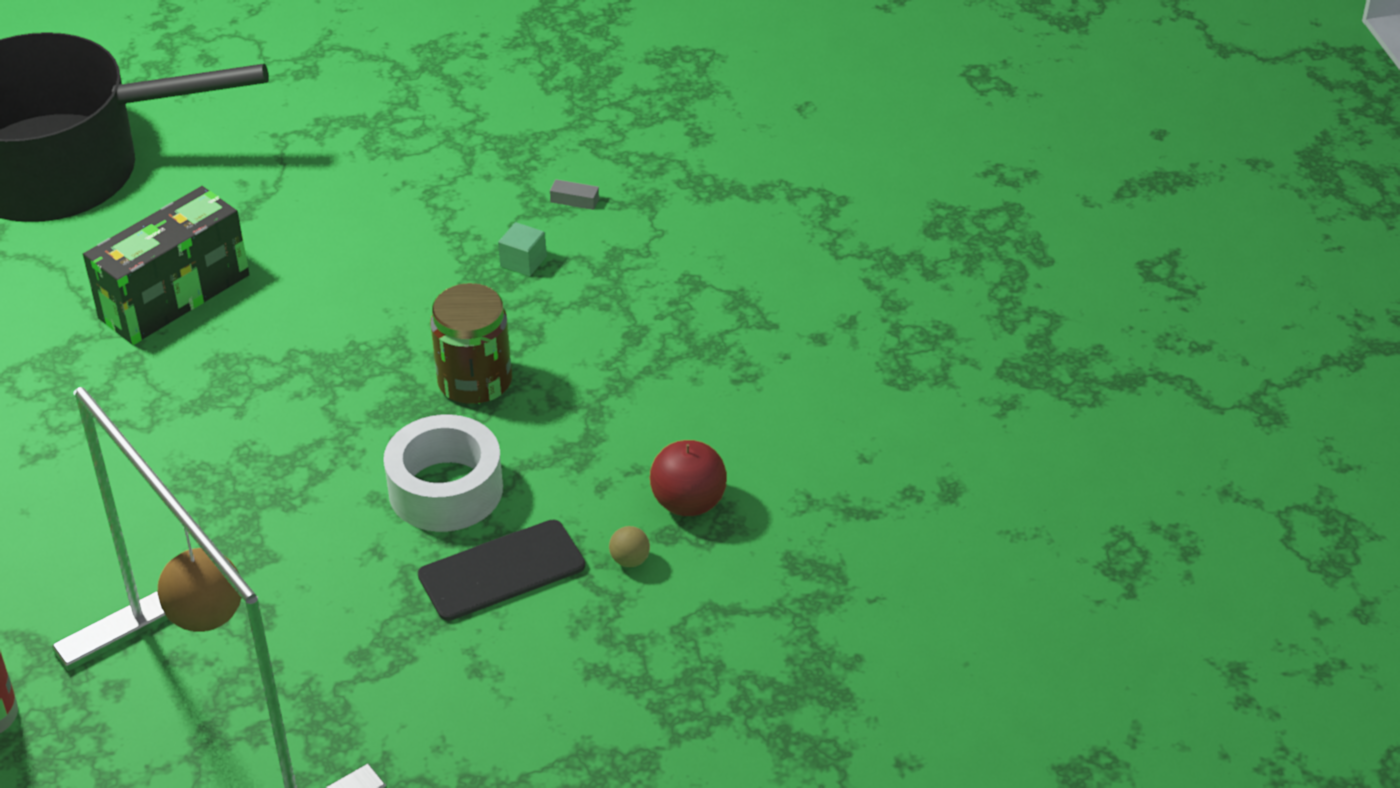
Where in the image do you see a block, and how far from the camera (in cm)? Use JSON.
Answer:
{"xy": [522, 249], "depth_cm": 255.9}

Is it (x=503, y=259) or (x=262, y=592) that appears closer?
(x=262, y=592)

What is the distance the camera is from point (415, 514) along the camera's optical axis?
230.5 cm

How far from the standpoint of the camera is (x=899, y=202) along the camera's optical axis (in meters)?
2.666

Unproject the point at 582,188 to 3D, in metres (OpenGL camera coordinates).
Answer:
(-0.130, 0.227, -2.662)

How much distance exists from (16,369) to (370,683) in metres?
0.583

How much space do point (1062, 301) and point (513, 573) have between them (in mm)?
679

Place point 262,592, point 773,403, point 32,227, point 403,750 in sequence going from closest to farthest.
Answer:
point 403,750 < point 262,592 < point 773,403 < point 32,227

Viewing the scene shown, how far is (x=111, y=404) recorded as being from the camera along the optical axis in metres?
2.445

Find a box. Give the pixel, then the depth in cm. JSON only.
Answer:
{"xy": [166, 264], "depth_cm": 248.6}

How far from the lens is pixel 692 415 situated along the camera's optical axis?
7.958ft

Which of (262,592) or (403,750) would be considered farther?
(262,592)

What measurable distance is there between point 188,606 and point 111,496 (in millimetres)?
208

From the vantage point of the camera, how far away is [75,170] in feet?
8.614

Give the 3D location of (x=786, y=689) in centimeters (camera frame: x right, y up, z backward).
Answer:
(7.8, -26.6, -217.0)

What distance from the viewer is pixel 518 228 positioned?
2582mm

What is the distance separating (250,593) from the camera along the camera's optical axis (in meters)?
1.859

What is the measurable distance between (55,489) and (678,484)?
615 millimetres

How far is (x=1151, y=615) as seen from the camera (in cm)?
222.9
